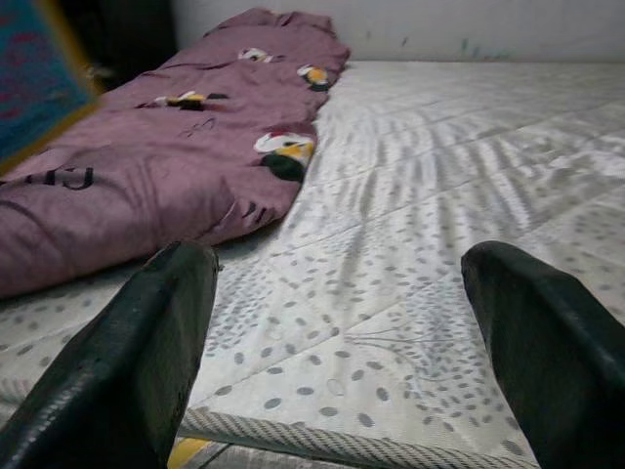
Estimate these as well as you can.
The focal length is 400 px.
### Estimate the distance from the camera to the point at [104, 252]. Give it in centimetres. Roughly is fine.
Depth: 27 cm.

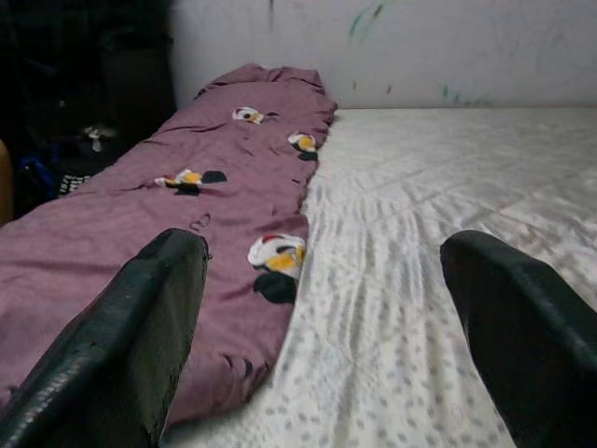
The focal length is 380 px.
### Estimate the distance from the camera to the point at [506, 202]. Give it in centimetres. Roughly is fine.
Depth: 62 cm.

